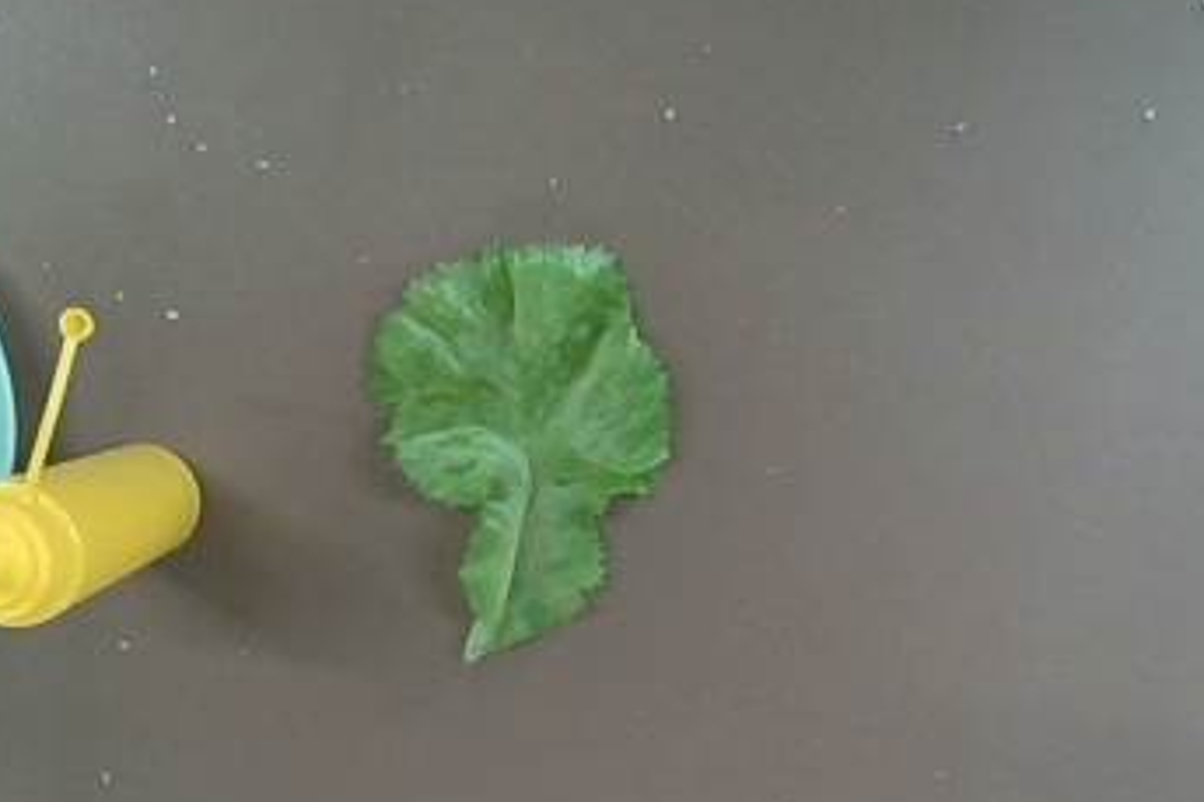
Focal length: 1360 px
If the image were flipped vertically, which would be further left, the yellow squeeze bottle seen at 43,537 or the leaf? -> The yellow squeeze bottle
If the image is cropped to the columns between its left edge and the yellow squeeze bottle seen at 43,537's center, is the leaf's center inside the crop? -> No
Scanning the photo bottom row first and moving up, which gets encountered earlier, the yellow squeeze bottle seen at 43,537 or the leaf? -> The yellow squeeze bottle
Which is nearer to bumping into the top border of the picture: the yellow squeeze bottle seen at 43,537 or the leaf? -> The leaf
